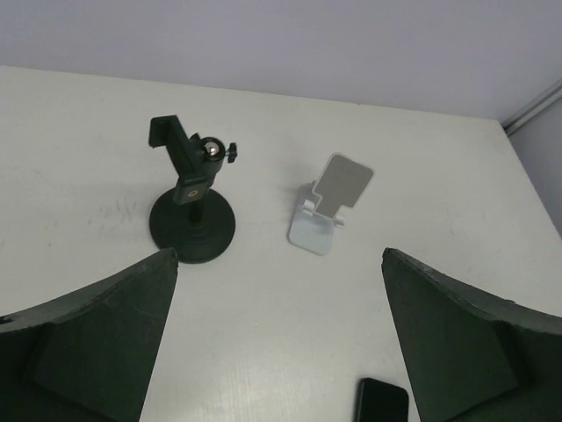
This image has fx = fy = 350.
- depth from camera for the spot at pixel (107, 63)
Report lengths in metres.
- 0.503 m.
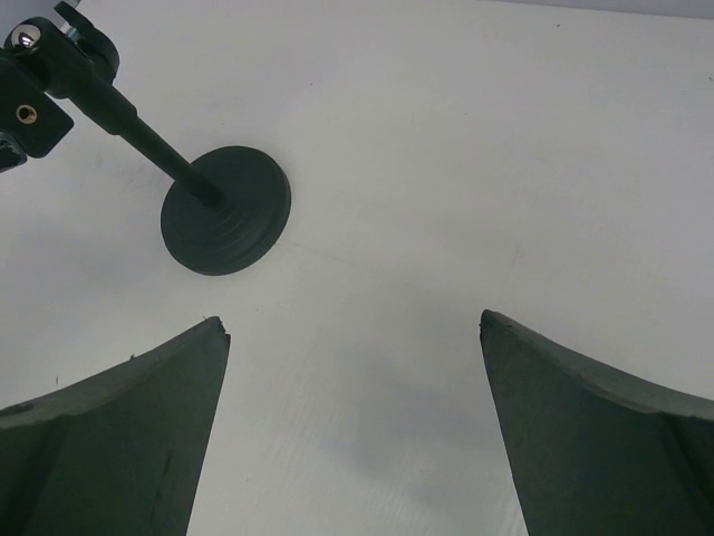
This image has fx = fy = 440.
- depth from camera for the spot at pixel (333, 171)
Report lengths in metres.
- 0.348 m.
